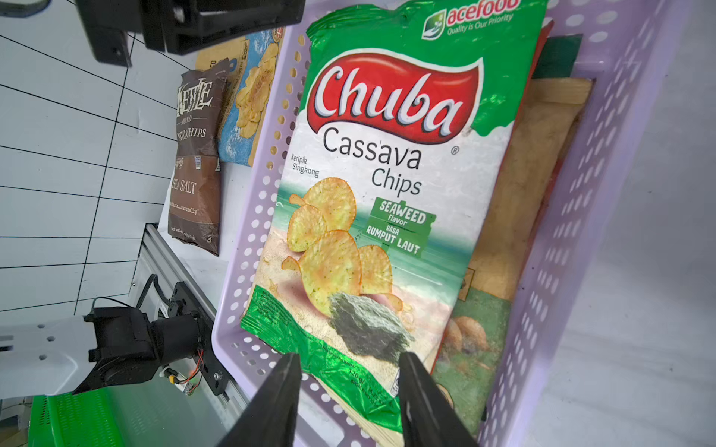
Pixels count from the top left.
### So how far away from us is the tan bag at pixel x=543, y=174 in this picture in cm?
roughly 16.6 centimetres

### So how far away from us is the spot at pixel x=362, y=408 in this picture in cm?
roughly 18.8 centimetres

### So how far away from us is the spot at pixel x=174, y=387 in this picture in cm?
roughly 45.1 centimetres

### So how far away from us is the spot at pixel x=146, y=63 in this picture in cm?
roughly 46.4 centimetres

### So how far away from us is the spot at pixel x=146, y=198 in this picture in cm?
roughly 55.3 centimetres

### So how far away from us is the spot at pixel x=517, y=158 in this picture in cm?
roughly 16.7 centimetres

### Need depth of the spot at pixel x=225, y=171 from the camera. (Unit: cm)
roughly 42.0 centimetres

